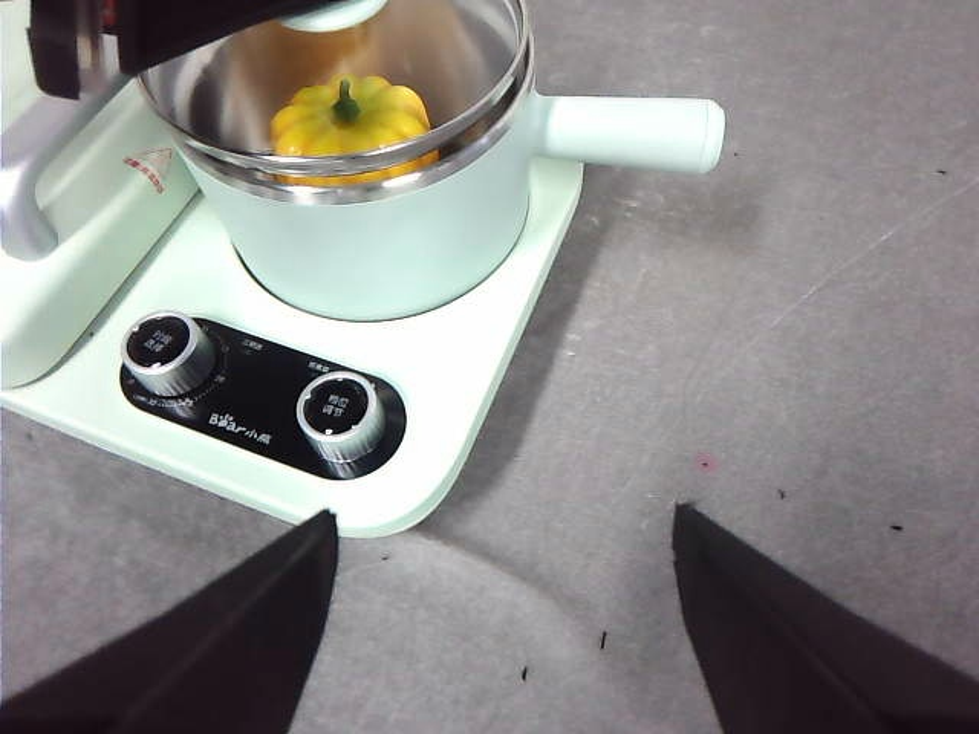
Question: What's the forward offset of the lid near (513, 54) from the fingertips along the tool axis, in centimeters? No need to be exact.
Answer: 22

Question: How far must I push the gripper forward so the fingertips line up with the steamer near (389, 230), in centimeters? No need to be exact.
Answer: 17

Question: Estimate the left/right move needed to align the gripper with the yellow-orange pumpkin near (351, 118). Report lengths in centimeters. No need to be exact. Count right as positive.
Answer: -7

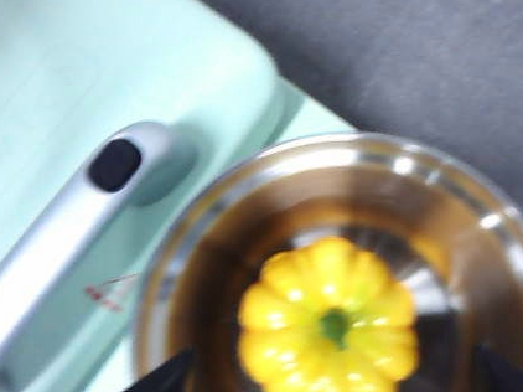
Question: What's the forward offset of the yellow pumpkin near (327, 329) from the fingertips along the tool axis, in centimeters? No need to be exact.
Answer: 9

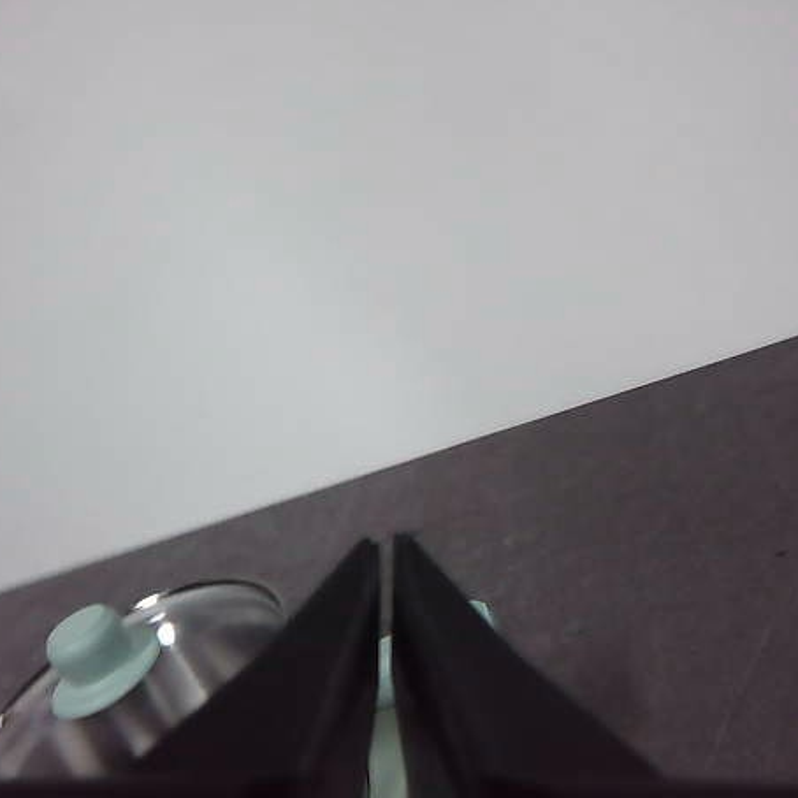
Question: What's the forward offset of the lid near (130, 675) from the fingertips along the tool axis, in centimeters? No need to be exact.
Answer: 16

